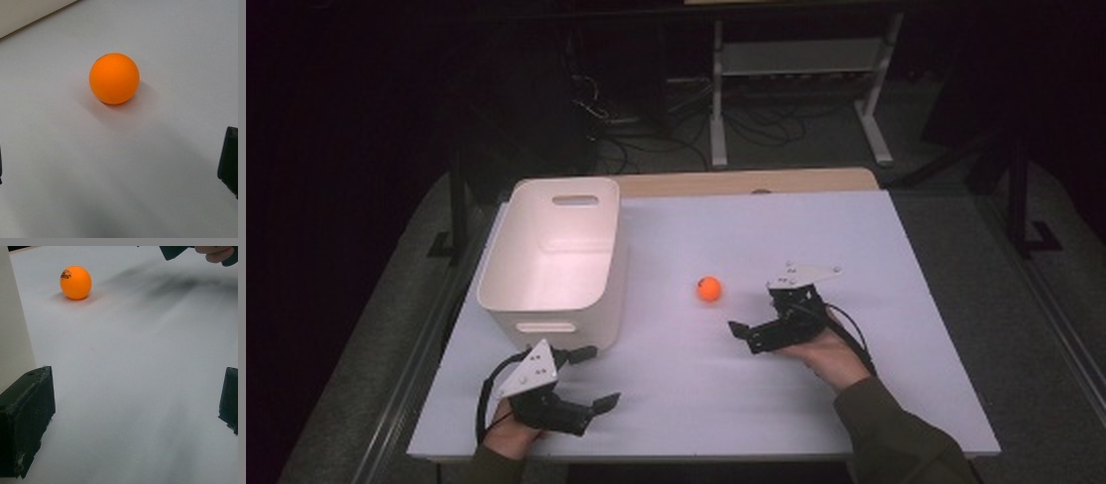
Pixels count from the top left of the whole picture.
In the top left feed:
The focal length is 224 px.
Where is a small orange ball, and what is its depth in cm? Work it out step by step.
Location: (114, 78)
Edge pixels: (115, 52), (115, 105)
Span in pixels = 105 - 52 = 53 px
True span ~ 4.0 cm
Distance from the camera = focal length * true span / span in pixels = 224 * 4.0 / 53 = 16.9 cm
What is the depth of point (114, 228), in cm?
13.1
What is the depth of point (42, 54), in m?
0.241
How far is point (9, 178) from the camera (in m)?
0.156
